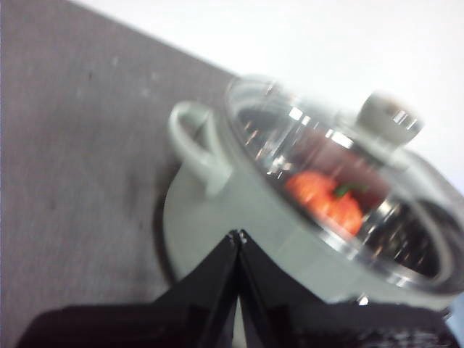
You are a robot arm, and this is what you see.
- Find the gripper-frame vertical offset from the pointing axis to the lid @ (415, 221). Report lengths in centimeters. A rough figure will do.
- down 8 cm
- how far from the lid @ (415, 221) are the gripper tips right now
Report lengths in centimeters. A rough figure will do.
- 26 cm
